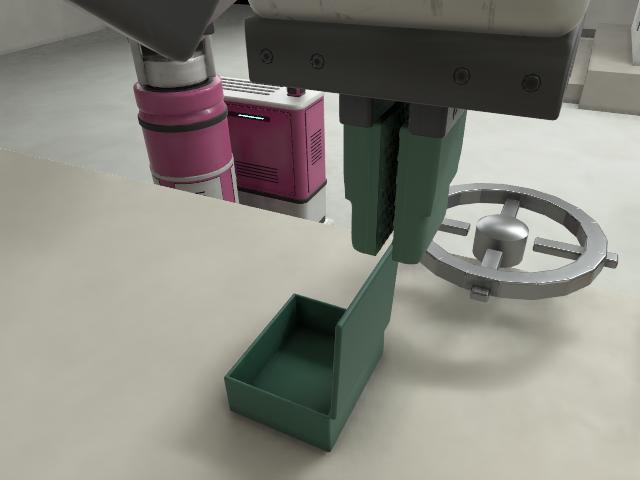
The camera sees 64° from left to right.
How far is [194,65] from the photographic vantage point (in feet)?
4.012

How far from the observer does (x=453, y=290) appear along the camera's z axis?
18.50 inches

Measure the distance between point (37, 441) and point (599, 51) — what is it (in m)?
4.123

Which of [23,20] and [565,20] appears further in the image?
[23,20]

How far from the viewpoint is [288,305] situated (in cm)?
40.8

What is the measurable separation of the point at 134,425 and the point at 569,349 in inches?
13.16

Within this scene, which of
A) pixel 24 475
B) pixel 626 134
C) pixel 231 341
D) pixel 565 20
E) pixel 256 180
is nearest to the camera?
pixel 565 20

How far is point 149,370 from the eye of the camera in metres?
0.398

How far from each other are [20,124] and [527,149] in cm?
319.3

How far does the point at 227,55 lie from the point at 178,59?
200.90 inches

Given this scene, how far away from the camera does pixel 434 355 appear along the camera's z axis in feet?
1.322

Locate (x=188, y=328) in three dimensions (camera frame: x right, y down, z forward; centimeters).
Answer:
(-11.3, 7.6, 43.7)

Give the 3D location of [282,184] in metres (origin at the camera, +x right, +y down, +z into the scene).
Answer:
(-0.114, -0.168, 1.545)

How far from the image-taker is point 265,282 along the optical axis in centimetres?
48.8

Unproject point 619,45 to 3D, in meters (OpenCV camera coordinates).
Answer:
(2.167, -1.407, 3.681)

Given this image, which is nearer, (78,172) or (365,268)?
(365,268)

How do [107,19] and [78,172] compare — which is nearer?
[107,19]

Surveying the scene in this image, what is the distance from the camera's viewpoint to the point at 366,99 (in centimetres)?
15.8

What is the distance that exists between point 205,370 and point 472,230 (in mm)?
1883

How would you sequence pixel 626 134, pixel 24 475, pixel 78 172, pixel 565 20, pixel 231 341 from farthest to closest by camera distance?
pixel 626 134, pixel 78 172, pixel 231 341, pixel 24 475, pixel 565 20

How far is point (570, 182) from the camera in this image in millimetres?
2463

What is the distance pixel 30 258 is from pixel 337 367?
1.323 ft

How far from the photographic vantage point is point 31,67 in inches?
182.82
